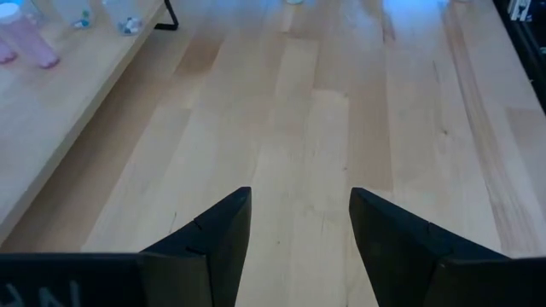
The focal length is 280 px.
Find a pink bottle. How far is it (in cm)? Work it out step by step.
Pixel: (18, 26)
Endpoints: (16, 43), (35, 28)
Apparent span = √((35 − 16)² + (43 − 28)²) = 24 px
True span ≈ 2.5 cm
Depth = focal length × true span ÷ apparent span = 280 × 2.5 ÷ 24 = 29.2 cm
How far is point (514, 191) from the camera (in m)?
0.275
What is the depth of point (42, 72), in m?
0.311
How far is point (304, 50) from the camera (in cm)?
39.6
